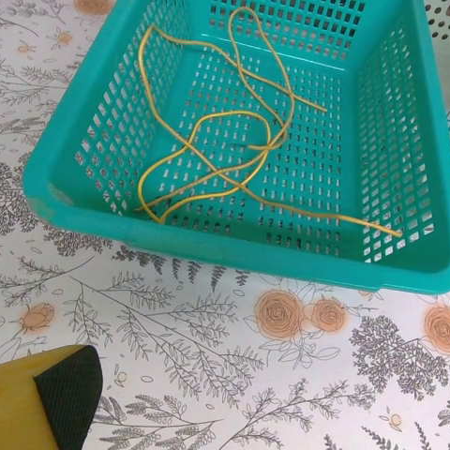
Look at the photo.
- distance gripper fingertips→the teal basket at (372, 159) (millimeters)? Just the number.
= 287
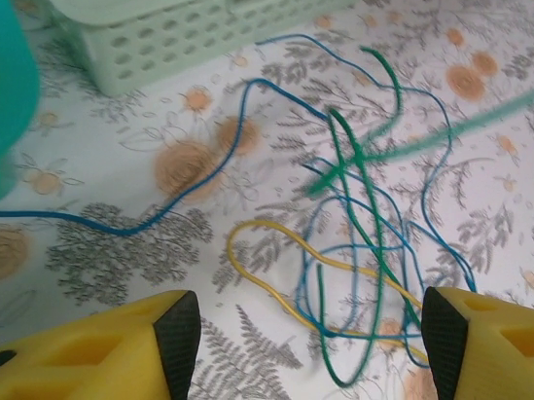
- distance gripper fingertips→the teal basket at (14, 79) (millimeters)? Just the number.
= 122
